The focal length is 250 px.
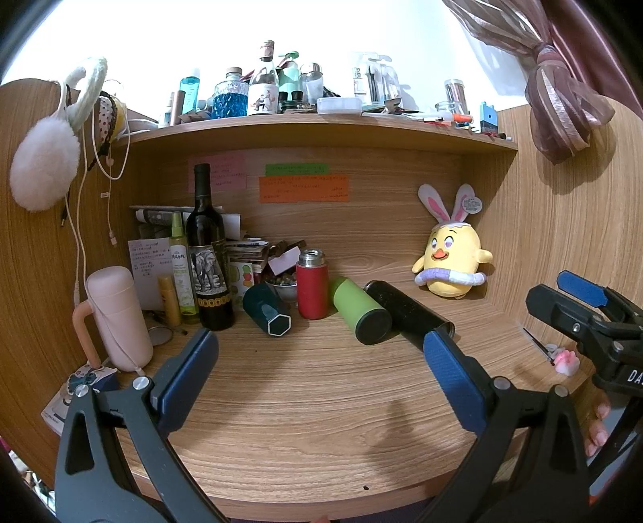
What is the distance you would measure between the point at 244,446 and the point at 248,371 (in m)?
0.13

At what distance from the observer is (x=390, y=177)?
56.8cm

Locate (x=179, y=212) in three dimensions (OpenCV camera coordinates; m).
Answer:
(-0.260, -0.088, 0.389)

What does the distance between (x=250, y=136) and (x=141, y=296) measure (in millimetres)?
381

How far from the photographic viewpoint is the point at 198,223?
0.37 meters

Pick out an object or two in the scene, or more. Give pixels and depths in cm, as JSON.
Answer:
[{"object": "wine bottle", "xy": [209, 257], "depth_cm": 37.8}, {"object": "green cup", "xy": [360, 310], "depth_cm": 38.5}, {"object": "wooden desk", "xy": [302, 382], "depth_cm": 30.5}, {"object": "black cup", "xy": [408, 312], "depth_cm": 37.6}, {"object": "cluttered shelf", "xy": [322, 124], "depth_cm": 32.8}, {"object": "yellow plush chick", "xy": [452, 261], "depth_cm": 48.4}]

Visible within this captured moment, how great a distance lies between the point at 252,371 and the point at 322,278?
0.21 metres

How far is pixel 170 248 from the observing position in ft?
1.31

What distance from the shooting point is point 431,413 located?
0.23 meters

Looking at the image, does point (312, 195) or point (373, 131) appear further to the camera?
point (312, 195)

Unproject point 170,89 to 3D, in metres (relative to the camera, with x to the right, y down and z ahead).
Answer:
(-0.408, -0.464, 0.449)

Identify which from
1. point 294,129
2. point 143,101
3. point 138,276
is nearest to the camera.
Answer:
point 294,129

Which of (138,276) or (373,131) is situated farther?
(138,276)

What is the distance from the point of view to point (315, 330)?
1.429 ft

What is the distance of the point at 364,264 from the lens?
0.63m

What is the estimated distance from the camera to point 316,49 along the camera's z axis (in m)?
0.47

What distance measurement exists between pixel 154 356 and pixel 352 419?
32.8 cm

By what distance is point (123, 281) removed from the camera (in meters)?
0.26
